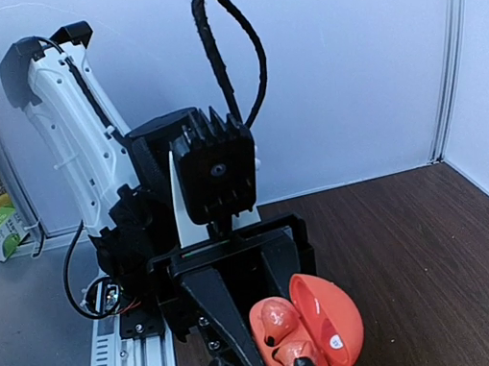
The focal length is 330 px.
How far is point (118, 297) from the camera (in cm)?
48.3
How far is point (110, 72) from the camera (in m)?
0.50
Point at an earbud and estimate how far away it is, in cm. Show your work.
Position in the image: (280, 316)
Edge pixels: (263, 324), (297, 318)
Span in the image = sqrt((297 - 263)**2 + (324 - 318)**2) = 35 px
Actual span ~ 1.4 cm
Distance from the camera = focal length * actual span / span in the image = 330 * 1.4 / 35 = 13.2 cm
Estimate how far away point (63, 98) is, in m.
0.27
